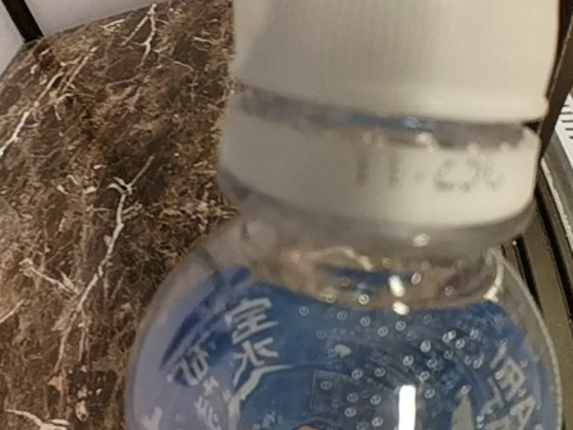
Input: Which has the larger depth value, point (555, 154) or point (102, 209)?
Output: Point (102, 209)
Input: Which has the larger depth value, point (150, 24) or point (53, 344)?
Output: Point (150, 24)
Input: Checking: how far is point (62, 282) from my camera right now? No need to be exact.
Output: Approx. 368 mm
